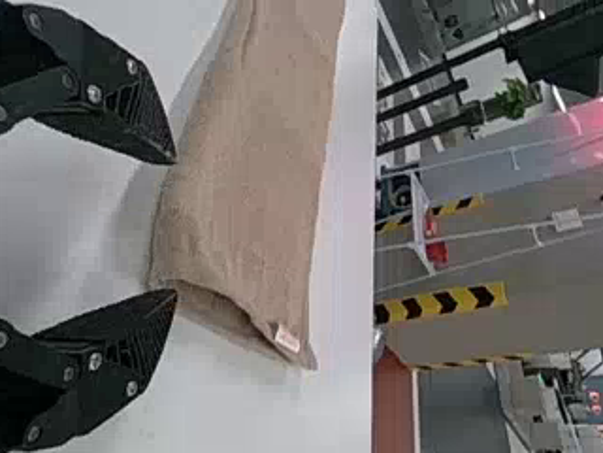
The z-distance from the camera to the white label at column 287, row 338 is 0.322 metres.
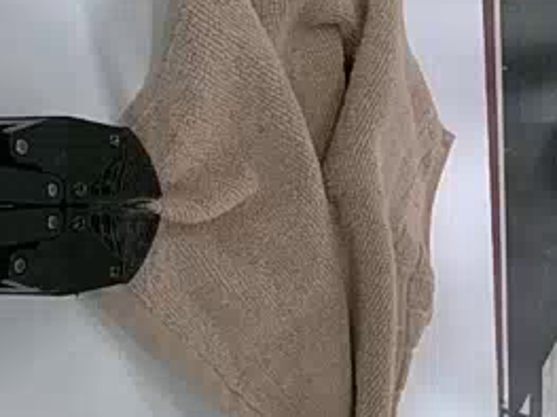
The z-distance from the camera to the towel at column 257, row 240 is 0.239 metres.
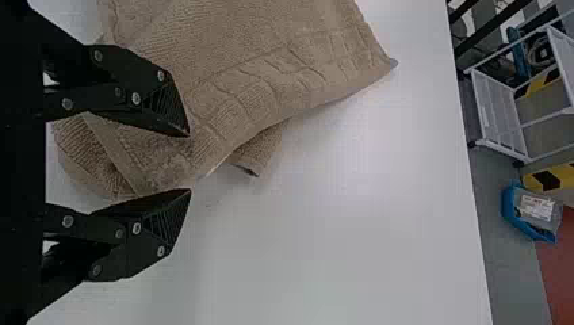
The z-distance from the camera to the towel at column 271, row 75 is 0.254 metres.
